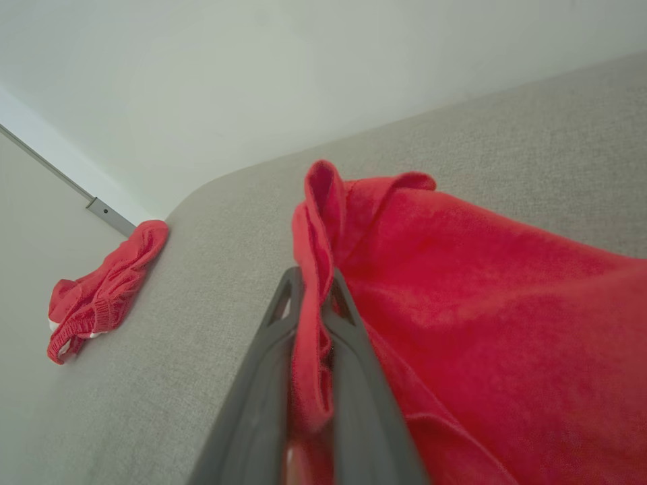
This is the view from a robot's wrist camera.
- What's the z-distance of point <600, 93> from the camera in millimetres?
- 198 mm
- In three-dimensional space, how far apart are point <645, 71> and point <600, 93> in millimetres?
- 26 mm
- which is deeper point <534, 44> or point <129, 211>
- point <129, 211>
